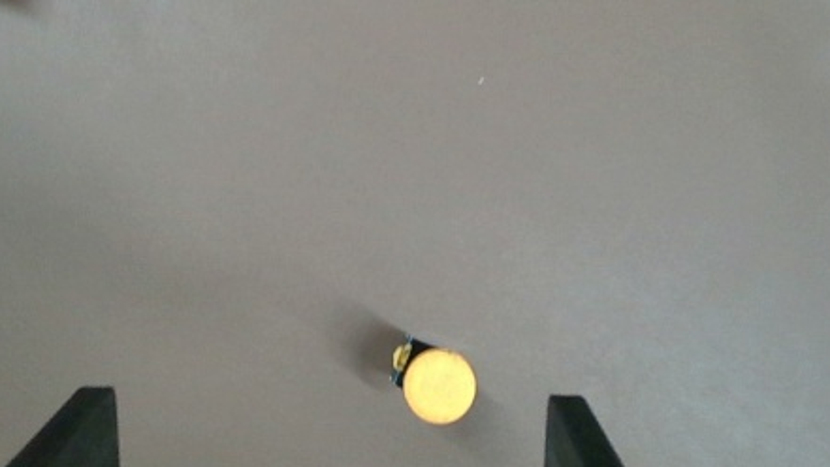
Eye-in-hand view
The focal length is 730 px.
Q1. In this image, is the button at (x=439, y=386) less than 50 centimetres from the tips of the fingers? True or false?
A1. true

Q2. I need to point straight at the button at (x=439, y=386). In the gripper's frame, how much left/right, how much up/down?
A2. 4.2 centimetres right, 7.7 centimetres down

